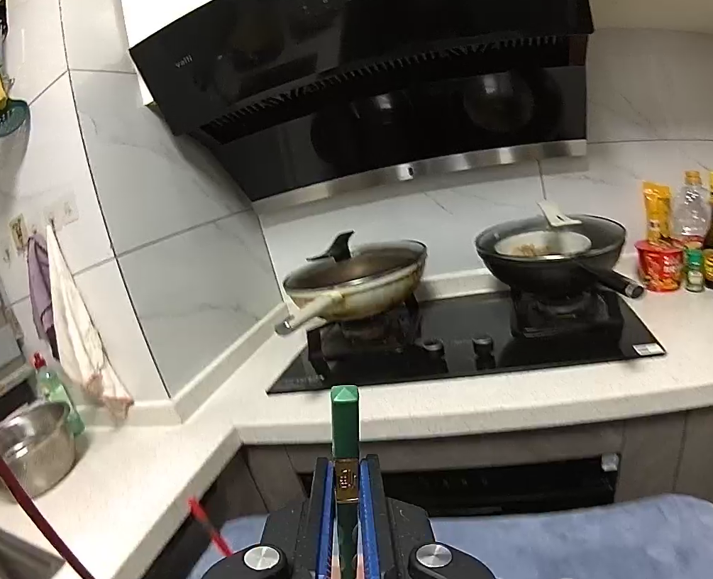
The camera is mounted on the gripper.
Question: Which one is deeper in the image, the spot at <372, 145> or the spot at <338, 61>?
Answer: spot at <372, 145>

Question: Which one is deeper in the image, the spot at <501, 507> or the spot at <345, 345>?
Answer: spot at <345, 345>

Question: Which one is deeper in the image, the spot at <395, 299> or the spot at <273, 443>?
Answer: spot at <395, 299>

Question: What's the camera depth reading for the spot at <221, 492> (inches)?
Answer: 27.1

